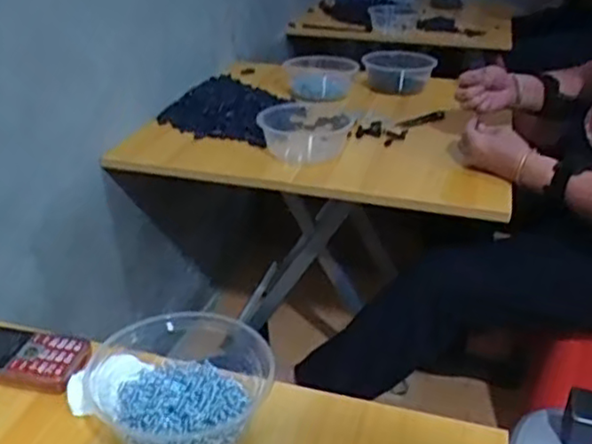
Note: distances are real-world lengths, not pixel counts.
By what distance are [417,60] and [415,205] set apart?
49.9 cm

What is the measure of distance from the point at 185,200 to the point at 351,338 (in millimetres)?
567

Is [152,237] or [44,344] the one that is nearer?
[44,344]

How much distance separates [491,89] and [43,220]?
0.688 metres

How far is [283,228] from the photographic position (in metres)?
1.635

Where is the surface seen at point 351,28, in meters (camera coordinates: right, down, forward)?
(0.157, -0.542, 1.882)

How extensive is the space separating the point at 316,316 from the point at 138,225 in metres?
0.525

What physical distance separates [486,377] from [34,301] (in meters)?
0.859

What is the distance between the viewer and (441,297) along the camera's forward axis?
3.472ft

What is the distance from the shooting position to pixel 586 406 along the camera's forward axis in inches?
30.41

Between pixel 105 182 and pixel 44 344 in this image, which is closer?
pixel 44 344

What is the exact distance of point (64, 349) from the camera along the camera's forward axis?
57.3cm

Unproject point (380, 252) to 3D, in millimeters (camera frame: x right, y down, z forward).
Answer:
(185, 67, 1475)

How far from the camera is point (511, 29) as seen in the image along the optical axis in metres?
1.670

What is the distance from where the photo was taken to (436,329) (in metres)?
1.211

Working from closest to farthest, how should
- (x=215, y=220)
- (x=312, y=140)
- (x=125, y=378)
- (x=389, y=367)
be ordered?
(x=125, y=378)
(x=312, y=140)
(x=389, y=367)
(x=215, y=220)

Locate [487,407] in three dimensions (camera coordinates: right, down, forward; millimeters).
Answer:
(378, 365, 1329)

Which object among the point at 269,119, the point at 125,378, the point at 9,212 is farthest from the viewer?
the point at 269,119

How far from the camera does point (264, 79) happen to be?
150.0 centimetres

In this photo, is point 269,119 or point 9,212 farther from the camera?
point 269,119

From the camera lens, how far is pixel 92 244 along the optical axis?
3.393 feet

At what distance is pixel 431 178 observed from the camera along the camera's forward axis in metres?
0.950

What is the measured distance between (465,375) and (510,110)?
0.525 metres
